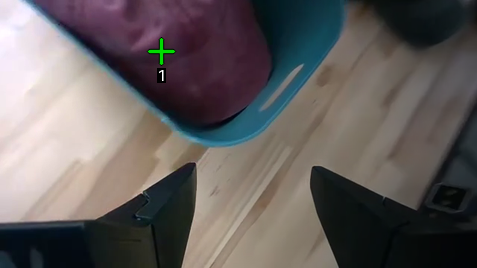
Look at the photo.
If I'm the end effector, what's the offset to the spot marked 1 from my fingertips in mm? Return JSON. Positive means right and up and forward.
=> {"right_mm": -75, "up_mm": 53, "forward_mm": 112}
